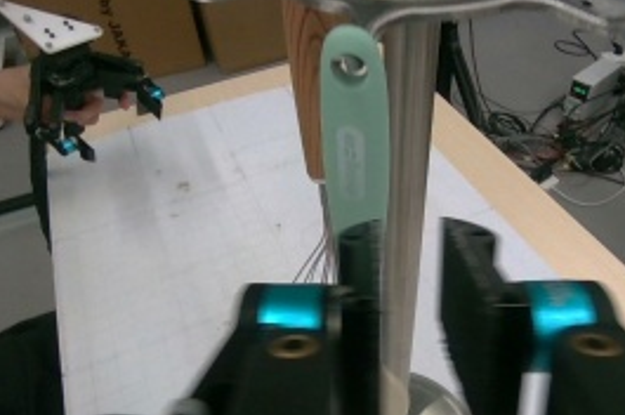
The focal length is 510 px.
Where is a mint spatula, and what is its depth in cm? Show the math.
Position in the image: (347, 116)
Edge pixels: (321, 133), (387, 133)
Apparent span = 387 - 321 = 66 px
True span: about 1.6 cm
Depth = focal length * true span / apparent span = 510 * 1.6 / 66 = 12.4 cm
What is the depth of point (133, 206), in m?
0.66
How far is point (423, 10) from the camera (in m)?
0.12
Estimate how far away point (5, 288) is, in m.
1.38
